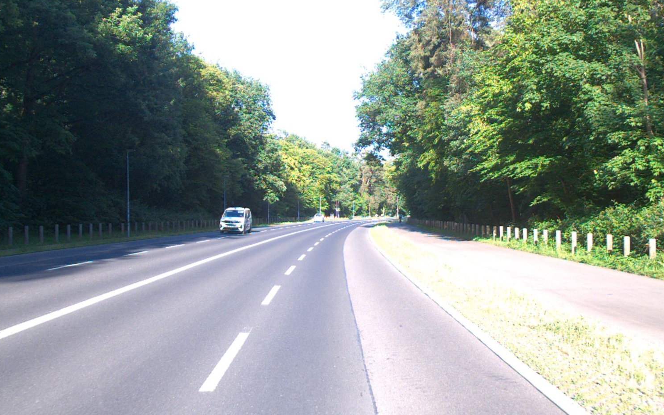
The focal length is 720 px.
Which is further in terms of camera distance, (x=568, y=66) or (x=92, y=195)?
(x=92, y=195)

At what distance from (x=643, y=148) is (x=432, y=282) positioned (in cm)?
974

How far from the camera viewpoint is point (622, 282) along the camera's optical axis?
1560 centimetres

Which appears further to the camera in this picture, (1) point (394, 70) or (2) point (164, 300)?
(1) point (394, 70)

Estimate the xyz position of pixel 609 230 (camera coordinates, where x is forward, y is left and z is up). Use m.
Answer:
(23.69, -9.20, -0.72)

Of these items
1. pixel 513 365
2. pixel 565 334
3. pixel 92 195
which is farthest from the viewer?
pixel 92 195

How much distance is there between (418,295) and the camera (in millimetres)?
13748

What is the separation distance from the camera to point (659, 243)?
63.6 feet

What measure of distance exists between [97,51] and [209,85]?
31949mm

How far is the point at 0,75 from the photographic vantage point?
32.1 metres

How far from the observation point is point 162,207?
221ft

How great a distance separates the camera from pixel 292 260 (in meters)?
22.7

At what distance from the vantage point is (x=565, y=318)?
10028 millimetres

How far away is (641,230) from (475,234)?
877 inches

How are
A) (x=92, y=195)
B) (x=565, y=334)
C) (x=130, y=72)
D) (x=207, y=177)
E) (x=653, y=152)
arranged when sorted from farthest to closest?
(x=207, y=177)
(x=92, y=195)
(x=130, y=72)
(x=653, y=152)
(x=565, y=334)

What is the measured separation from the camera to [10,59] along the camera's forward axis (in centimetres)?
3222

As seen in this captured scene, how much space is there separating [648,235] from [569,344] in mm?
12933

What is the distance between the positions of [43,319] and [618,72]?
2111cm

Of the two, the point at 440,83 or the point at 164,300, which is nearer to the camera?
the point at 164,300

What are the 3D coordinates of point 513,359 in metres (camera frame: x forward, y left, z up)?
(7.66, -1.95, -1.55)

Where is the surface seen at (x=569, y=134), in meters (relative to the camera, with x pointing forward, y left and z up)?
(27.26, -9.03, 2.65)

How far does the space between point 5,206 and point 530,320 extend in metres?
29.3

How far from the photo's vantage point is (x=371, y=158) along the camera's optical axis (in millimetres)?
72719
